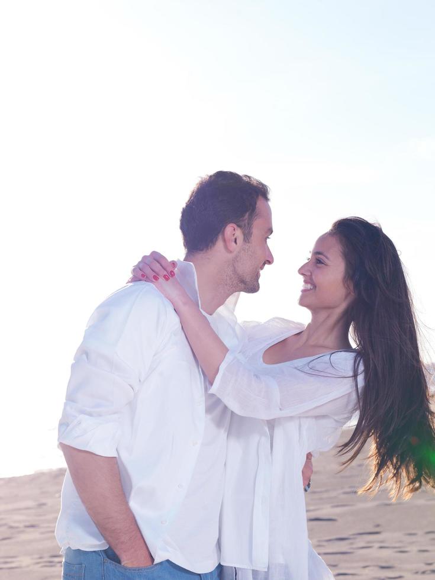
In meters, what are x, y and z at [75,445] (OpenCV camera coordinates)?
(-0.49, 0.54, 2.52)

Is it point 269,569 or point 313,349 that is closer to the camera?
point 269,569

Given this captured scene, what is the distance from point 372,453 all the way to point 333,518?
16.5 feet

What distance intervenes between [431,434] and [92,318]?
194cm

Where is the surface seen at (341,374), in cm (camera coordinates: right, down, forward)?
(58, 40, 344)

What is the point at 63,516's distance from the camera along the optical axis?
9.04ft

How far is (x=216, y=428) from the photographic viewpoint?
10.2 feet

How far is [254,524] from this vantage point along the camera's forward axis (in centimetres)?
306

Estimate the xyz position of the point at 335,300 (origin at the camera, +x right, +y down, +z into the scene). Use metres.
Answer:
(0.63, 0.06, 3.91)

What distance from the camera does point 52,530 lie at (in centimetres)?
885

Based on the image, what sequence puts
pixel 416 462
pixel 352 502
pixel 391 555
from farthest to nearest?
pixel 352 502, pixel 391 555, pixel 416 462

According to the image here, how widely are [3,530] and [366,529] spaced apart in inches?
171

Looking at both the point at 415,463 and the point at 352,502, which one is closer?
the point at 415,463

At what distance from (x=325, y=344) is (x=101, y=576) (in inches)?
71.0

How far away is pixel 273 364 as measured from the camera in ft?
13.0

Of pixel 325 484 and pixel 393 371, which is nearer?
pixel 393 371

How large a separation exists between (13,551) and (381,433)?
583 centimetres

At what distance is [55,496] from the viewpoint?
1055 centimetres

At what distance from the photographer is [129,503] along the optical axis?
2.67m

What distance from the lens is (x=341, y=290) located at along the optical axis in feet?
12.8

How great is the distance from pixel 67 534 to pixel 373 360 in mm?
1635

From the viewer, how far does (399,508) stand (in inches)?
332

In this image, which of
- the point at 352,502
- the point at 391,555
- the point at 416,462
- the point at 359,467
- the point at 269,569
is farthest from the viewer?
the point at 359,467
